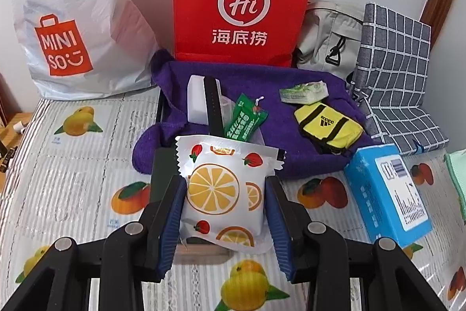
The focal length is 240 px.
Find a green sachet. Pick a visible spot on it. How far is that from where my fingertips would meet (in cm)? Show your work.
Where the fingertips would meet: at (223, 184), depth ≈ 13.1 cm
Green sachet: at (246, 121), depth ≈ 37.4 cm
Forward = object depth − fingertip depth = 37.4 − 13.1 = 24.3 cm
Right of the fingertips ≈ 3.5 cm
Down from the fingertips ≈ -3.4 cm
Total distance = √(forward² + right² + down²) = √(24.3² + 3.5² + (-3.4)²) = 24.8 cm
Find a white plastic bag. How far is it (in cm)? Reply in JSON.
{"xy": [75, 5], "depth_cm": 23.9}
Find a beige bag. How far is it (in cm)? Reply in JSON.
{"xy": [331, 36], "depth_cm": 43.6}
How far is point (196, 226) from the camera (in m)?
0.105
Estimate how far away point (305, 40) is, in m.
0.451
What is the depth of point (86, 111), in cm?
36.5
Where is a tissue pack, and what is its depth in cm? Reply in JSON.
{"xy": [303, 92], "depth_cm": 37.3}
